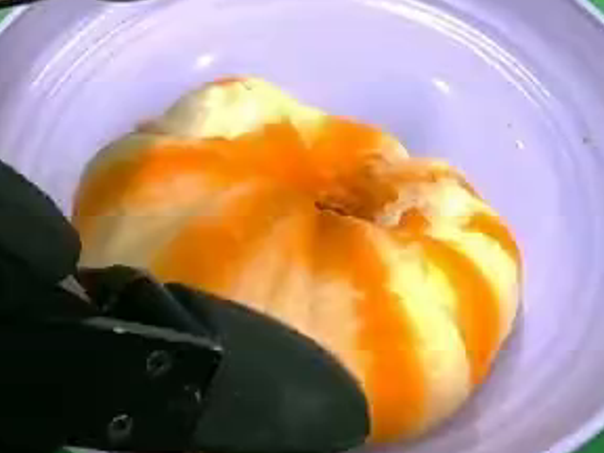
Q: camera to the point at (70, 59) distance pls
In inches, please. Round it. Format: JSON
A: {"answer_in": 10}
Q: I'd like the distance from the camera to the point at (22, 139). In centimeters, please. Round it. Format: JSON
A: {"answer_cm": 24}
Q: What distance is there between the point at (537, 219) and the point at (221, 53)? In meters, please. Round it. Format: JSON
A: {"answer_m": 0.11}
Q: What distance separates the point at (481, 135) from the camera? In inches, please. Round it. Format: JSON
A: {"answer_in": 10}
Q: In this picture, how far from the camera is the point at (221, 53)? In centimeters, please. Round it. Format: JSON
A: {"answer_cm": 27}
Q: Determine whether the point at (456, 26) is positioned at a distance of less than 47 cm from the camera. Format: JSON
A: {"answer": true}
